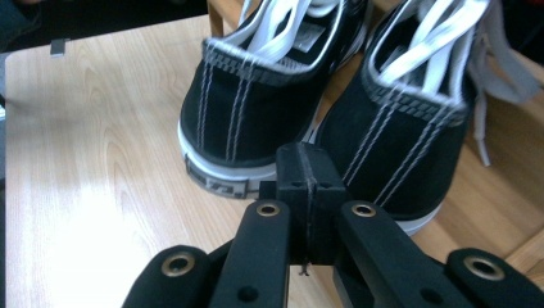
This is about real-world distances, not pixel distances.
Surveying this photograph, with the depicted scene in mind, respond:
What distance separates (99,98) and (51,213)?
0.649 ft

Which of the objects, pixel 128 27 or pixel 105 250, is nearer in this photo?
pixel 105 250

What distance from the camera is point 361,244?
0.204 feet

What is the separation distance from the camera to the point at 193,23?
0.589 m

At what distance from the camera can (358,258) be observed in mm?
64

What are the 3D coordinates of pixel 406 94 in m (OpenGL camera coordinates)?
(0.058, 0.026, -0.120)

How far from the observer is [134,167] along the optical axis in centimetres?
37.6

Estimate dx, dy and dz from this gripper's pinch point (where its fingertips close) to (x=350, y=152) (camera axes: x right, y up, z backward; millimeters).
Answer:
(30, 7, -24)

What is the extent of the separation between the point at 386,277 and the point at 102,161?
0.413m

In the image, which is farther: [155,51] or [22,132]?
[155,51]

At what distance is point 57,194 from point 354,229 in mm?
402

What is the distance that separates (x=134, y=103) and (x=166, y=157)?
0.407 feet

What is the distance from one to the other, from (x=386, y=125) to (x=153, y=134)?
36.5 centimetres

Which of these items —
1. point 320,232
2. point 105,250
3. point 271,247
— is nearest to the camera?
point 271,247

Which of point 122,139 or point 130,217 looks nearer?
point 130,217

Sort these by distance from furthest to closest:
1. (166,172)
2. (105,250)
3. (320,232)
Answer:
(166,172) → (105,250) → (320,232)

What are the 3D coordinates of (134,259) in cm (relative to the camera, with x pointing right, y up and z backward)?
(-15.3, -11.8, -30.8)

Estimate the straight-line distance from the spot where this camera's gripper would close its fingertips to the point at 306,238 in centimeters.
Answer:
3.4

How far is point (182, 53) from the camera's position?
528 mm

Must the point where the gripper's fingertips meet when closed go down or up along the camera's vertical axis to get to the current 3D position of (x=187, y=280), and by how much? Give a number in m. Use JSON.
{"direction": "down", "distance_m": 0.018}

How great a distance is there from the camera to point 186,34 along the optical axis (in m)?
0.566

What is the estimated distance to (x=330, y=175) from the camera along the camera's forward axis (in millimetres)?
88

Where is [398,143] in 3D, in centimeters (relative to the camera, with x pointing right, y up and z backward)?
(5.8, 0.5, -12.7)

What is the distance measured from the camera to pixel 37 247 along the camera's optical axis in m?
0.308

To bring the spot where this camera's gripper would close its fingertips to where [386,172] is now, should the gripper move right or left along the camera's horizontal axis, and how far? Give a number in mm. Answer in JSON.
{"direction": "right", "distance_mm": 47}

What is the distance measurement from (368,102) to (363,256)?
8.8 cm

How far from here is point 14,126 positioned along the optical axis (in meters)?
0.401
